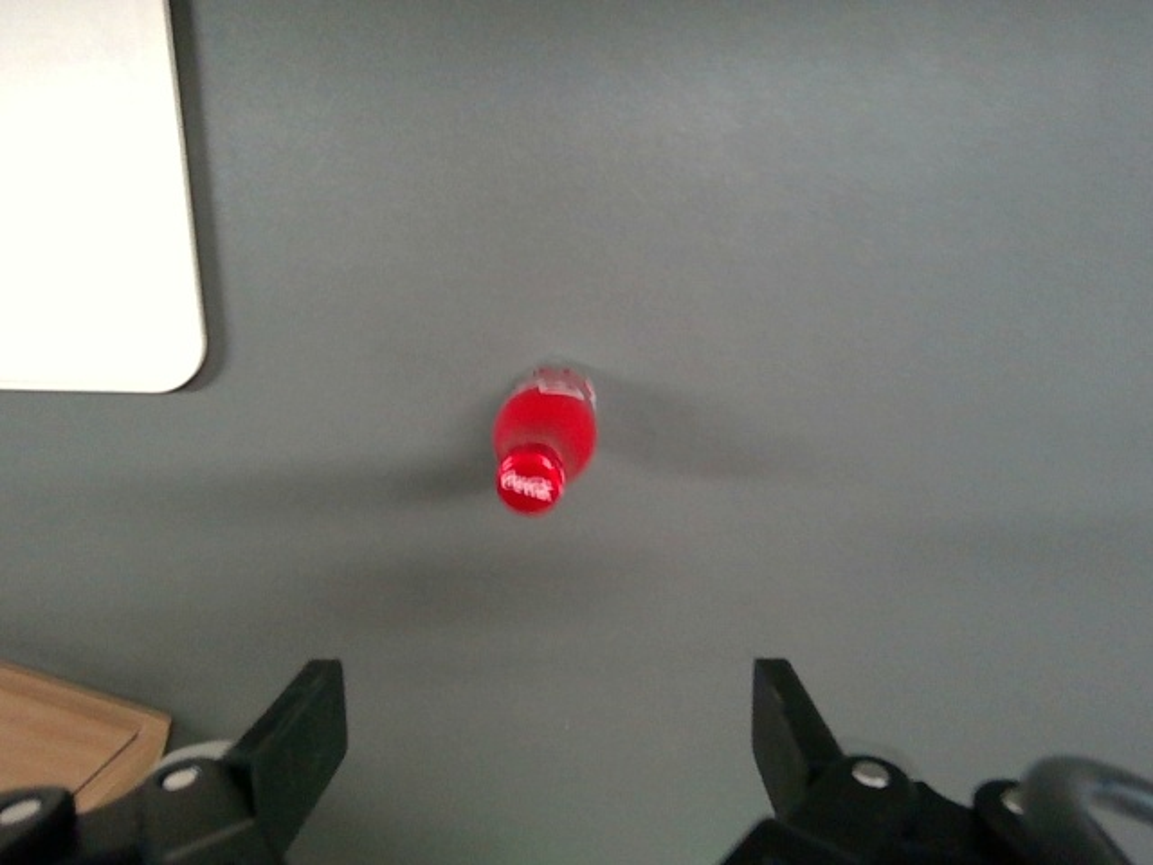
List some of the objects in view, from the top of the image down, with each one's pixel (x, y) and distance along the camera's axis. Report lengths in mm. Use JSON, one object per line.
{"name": "white rectangular board", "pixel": [99, 285], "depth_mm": 433}
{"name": "red Coca-Cola bottle", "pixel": [544, 433], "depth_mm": 294}
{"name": "brown wooden box", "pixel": [53, 732], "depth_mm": 465}

